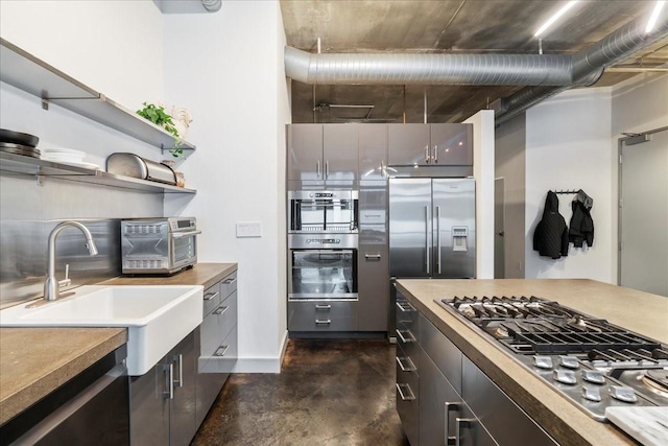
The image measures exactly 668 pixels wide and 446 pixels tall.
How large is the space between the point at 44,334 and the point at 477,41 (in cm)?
430

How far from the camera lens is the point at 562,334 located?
952mm

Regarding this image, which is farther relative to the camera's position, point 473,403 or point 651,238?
point 651,238

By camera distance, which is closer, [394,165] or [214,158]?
[214,158]

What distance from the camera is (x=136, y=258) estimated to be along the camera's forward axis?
2039 millimetres

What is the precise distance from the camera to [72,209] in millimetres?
1707

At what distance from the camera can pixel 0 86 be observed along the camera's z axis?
4.35 feet

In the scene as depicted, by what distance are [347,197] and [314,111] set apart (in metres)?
2.47

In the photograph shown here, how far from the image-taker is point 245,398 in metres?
2.26

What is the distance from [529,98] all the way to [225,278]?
418 centimetres

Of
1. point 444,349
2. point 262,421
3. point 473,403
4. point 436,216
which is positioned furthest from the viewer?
point 436,216

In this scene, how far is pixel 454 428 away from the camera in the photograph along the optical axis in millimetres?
1055

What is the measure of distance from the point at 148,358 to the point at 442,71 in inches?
135

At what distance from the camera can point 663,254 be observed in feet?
12.4

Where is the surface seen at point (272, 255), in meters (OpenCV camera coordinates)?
(-0.53, 0.28, 2.67)

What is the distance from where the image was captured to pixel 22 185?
4.64 ft

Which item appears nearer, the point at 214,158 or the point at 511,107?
the point at 214,158

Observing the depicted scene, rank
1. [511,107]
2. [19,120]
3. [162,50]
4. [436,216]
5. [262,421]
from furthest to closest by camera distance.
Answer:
[511,107]
[436,216]
[162,50]
[262,421]
[19,120]

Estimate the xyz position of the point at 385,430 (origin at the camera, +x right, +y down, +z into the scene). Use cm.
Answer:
(32, 130, 194)

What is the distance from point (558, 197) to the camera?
14.6 ft

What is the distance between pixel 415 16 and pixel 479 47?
1.10 m

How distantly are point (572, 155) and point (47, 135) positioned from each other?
5731 millimetres

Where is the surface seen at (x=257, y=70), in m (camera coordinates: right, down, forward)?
(-0.66, -1.31, 2.65)
